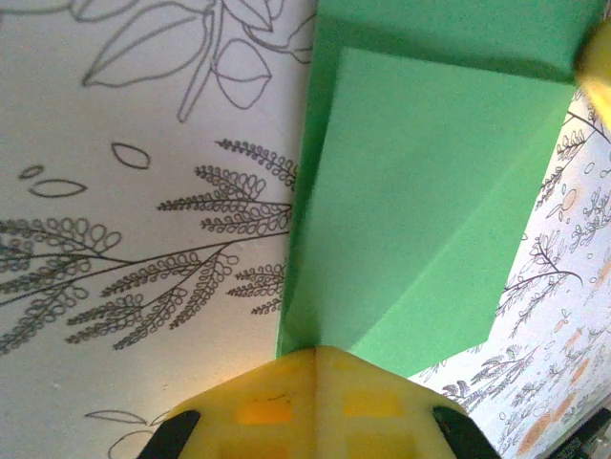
**Question:** Point (425, 244) or point (218, 421): which one is nearer the camera?
**Answer:** Point (218, 421).

**Question:** How far away does point (486, 78) sit from the point where this was shot?
**Answer:** Roughly 8.6 centimetres.

**Question:** Say the depth of point (324, 307).
**Answer:** Roughly 8.6 centimetres.

**Question:** camera to point (413, 259) distance pls
**Answer:** Roughly 9.8 centimetres.

